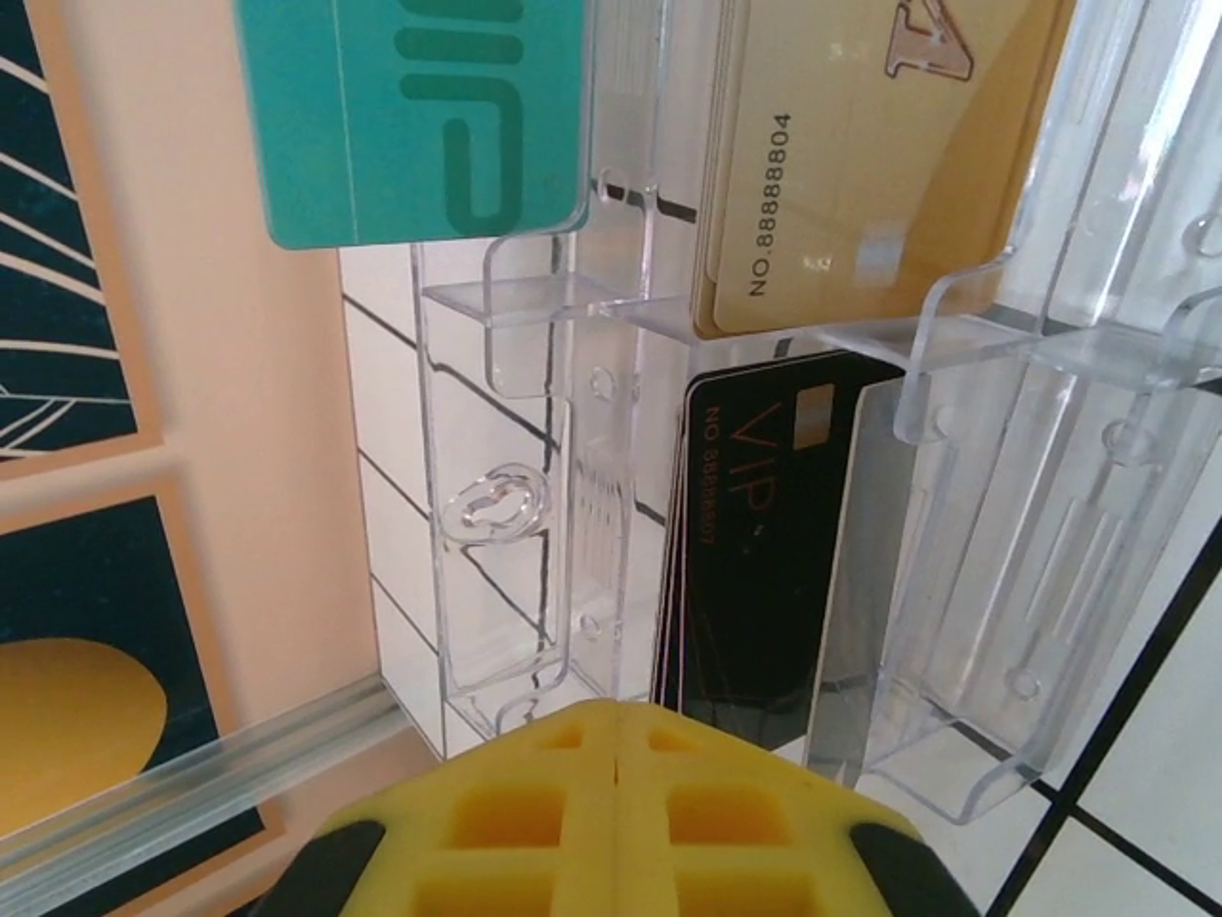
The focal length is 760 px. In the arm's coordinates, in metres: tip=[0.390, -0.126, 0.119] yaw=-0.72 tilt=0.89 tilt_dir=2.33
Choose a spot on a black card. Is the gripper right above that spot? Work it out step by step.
Black card: at (764, 537)
Where the gripper would land: (891, 577)
Offset right in the picture ≈ -0.020 m
Offset up in the picture ≈ 0.004 m
Picture right, in the arm's axes = (cos(yaw), sin(yaw)) = (cos(-0.72), sin(-0.72)) = (0.752, -0.659)
Picture up, in the arm's axes = (-sin(yaw), cos(yaw)) = (0.659, 0.752)
Move = offset right · picture right + offset up · picture up = -0.020 · (0.752, -0.659) + 0.004 · (0.659, 0.752) = (-0.012, 0.016) m
New position = tip + move = (0.390, -0.126) + (-0.012, 0.016) = (0.378, -0.110) m
Length of the move = √((-0.012)² + 0.016²) = 0.02000 m
Lined up (within 0.02 m)? 0.02000 ≥ 0.02, so no
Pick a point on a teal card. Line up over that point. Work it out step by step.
Teal card: at (422, 115)
Where the gripper would land: (891, 577)
Offset right in the picture ≈ -0.062 m
Offset up in the picture ≈ 0.073 m
Picture right, in the arm's axes = (cos(yaw), sin(yaw)) = (cos(-0.72), sin(-0.72)) = (0.752, -0.659)
Picture up, in the arm's axes = (-sin(yaw), cos(yaw)) = (0.659, 0.752)
Move = offset right · picture right + offset up · picture up = -0.062 · (0.752, -0.659) + 0.073 · (0.659, 0.752) = (0.001, 0.096) m
New position = tip + move = (0.390, -0.126) + (0.001, 0.096) = (0.391, -0.030) m
Length of the move = √(0.001² + 0.096²) = 0.096 m
Lined up before the move (within 0.02 m)? 0.096 ≥ 0.02, so no
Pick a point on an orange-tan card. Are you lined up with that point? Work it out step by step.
Orange-tan card: at (860, 134)
Where the gripper would land: (891, 577)
Offset right in the picture ≈ -0.010 m
Offset up in the picture ≈ 0.070 m
Picture right, in the arm's axes = (cos(yaw), sin(yaw)) = (cos(-0.72), sin(-0.72)) = (0.752, -0.659)
Picture up, in the arm's axes = (-sin(yaw), cos(yaw)) = (0.659, 0.752)
Move = offset right · picture right + offset up · picture up = -0.010 · (0.752, -0.659) + 0.070 · (0.659, 0.752) = (0.039, 0.059) m
New position = tip + move = (0.390, -0.126) + (0.039, 0.059) = (0.429, -0.067) m
Length of the move = √(0.039² + 0.059²) = 0.071 m
Lined up (within 0.02 m)? 0.071 ≥ 0.02, so no
